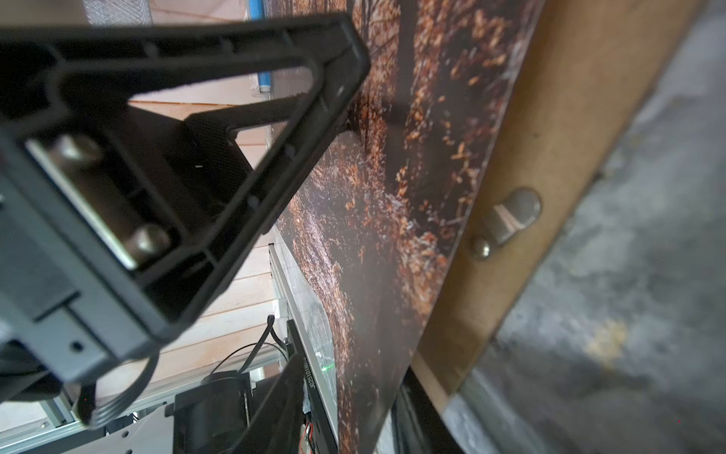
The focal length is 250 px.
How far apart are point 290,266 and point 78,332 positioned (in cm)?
30.8

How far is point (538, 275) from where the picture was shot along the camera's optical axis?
59 mm

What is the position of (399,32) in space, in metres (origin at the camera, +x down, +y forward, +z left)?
(-0.057, 0.081, -0.017)

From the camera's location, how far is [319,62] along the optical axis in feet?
0.21

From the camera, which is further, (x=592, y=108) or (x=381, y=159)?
(x=381, y=159)

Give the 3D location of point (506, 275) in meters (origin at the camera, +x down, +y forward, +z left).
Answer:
(0.013, 0.064, -0.041)

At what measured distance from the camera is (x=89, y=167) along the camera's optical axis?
5.2cm

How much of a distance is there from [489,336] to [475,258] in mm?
22

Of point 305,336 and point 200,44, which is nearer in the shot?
point 200,44

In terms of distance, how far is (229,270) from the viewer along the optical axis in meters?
0.06

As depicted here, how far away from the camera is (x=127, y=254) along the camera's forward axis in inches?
2.04

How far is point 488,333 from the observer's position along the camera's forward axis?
0.07 metres

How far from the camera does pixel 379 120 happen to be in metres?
0.10

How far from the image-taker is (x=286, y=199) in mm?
78

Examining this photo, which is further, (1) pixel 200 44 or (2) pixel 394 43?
(2) pixel 394 43

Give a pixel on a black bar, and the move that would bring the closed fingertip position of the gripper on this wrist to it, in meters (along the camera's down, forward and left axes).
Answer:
[312,377], offset (0.131, 0.223, 0.040)

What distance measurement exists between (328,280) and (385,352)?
0.08 meters

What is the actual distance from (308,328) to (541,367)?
0.27m
